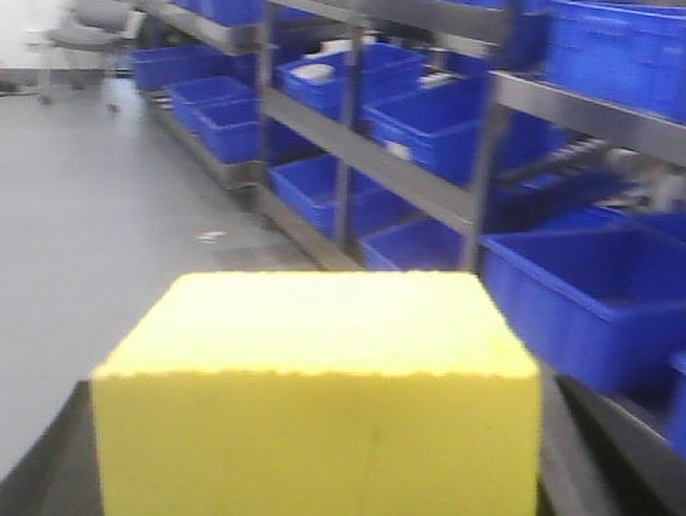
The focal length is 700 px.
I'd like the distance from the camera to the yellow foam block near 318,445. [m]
0.08 m from the camera.

